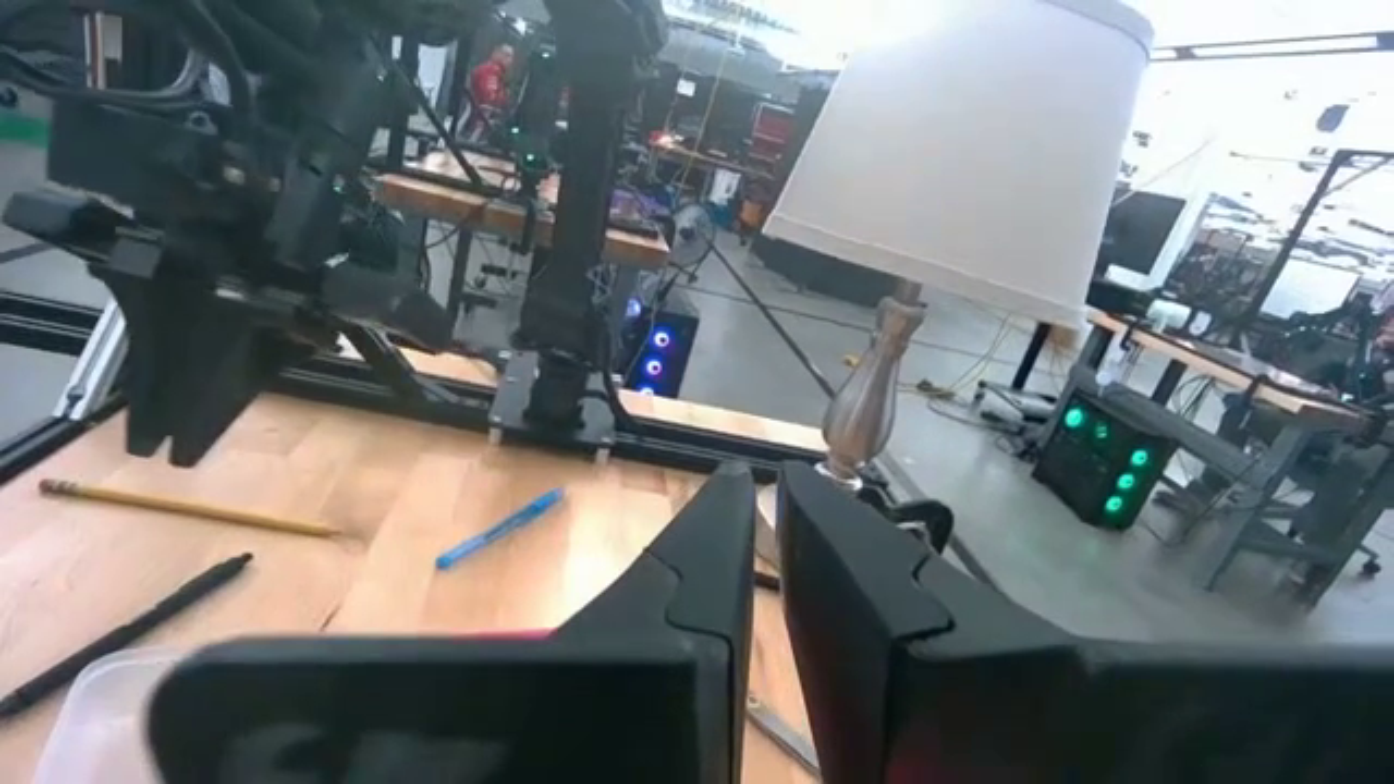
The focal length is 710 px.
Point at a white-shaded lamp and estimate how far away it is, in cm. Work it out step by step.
Position in the image: (955, 166)
Opposite edges: (785, 191), (1089, 270)
Apparent span = sqrt((1089 - 785)^2 + (270 - 191)^2) = 314 px
Physical span: about 22.6 cm
Depth = focal length * physical span / apparent span = 710 * 22.6 / 314 = 51.1 cm
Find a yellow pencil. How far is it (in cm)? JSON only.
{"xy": [66, 488], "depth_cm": 46.9}
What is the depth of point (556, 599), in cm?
50.7
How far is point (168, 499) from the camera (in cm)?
48.2
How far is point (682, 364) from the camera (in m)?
3.037
